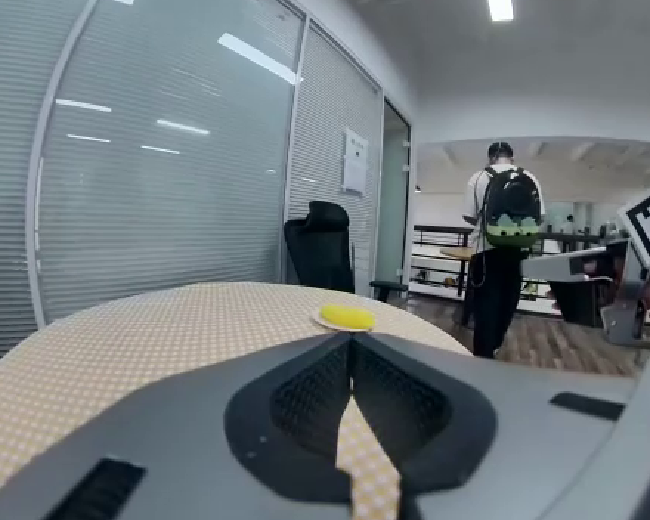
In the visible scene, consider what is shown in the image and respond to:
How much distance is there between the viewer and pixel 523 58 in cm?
141.5

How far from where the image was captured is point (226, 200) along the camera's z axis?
3.121 feet

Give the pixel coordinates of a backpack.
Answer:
(505,237)

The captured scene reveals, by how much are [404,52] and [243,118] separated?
8.800 feet

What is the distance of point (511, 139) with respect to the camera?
188.4 cm

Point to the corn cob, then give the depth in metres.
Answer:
[347, 315], 0.571 metres

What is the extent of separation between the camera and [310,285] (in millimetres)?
1164

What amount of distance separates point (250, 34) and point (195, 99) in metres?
0.506

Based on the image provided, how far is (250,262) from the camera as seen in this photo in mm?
1114

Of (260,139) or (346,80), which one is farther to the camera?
(346,80)

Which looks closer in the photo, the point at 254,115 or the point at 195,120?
the point at 195,120

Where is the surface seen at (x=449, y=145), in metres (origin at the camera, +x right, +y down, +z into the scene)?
(1.635, -1.468, 2.417)

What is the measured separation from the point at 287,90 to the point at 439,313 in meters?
2.568

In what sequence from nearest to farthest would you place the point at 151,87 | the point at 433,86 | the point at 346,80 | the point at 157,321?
the point at 157,321 → the point at 151,87 → the point at 346,80 → the point at 433,86

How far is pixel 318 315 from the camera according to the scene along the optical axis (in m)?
0.620

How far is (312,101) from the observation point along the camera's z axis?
1198 mm

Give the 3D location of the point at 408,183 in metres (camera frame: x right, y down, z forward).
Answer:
(1.087, -0.977, 2.668)

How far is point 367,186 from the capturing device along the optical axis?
1838mm

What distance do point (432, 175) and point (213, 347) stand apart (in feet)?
11.206
